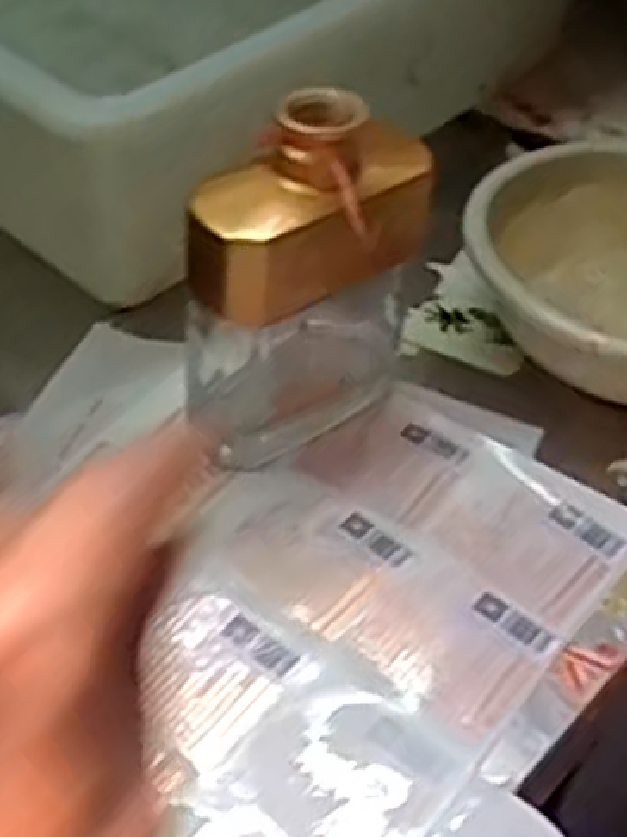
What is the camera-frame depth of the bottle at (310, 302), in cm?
51.8
